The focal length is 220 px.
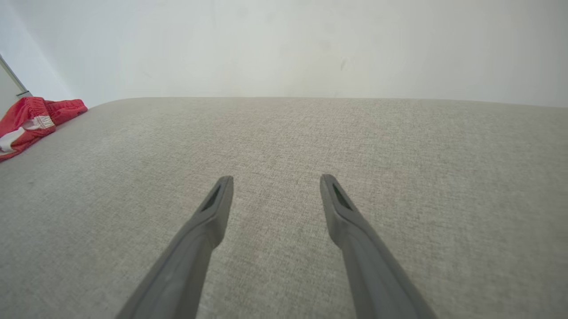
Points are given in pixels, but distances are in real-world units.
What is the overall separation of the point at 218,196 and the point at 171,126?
0.658ft

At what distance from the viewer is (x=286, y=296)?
9.2 cm

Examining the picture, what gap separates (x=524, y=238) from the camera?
9.1 cm

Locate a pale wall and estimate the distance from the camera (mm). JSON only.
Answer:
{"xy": [284, 44], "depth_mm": 425}

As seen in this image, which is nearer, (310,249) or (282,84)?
(310,249)

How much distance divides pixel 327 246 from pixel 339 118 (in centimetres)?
13.9

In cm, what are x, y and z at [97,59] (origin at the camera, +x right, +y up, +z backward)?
(-60.5, 37.9, -68.2)

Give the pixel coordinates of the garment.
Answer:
[31,119]

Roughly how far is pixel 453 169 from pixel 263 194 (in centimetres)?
11.7

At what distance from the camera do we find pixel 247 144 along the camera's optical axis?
0.192m

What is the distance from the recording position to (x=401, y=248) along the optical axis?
9.8 cm

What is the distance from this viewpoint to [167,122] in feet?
0.874

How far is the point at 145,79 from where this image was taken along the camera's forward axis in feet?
2.124

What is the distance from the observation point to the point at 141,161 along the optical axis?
0.647 ft

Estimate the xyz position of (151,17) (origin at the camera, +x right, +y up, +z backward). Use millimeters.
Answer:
(-318, 382, -507)

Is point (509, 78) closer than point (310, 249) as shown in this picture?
No

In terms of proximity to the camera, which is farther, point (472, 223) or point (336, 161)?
point (336, 161)

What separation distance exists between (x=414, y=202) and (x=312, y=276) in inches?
2.65

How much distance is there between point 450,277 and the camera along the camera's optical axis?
85 millimetres
